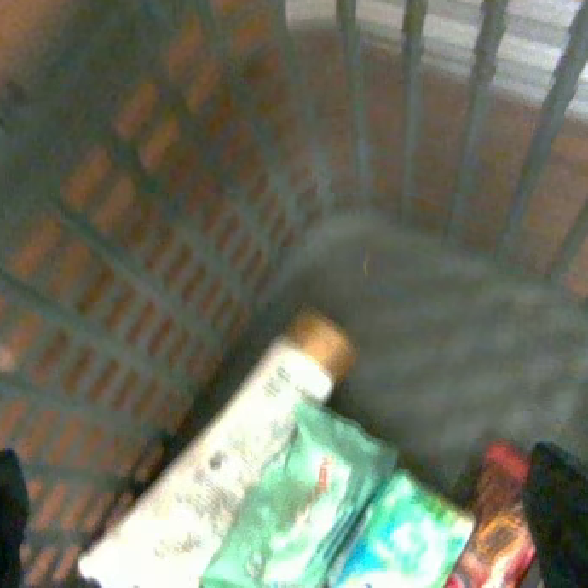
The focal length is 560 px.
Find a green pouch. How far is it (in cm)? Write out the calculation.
Position in the image: (324, 476)
Edge pixels: (253, 489), (341, 541)
Span in pixels = √((341 - 253)² + (541 - 489)²) = 102 px
True span ≈ 5.7 cm
Distance = focal length × true span / span in pixels = 560 × 5.7 / 102 = 31.3 cm
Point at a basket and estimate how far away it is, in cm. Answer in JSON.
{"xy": [479, 232], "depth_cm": 35.9}
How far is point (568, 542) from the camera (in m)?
0.082
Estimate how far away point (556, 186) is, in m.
0.286
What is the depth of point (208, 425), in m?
0.351
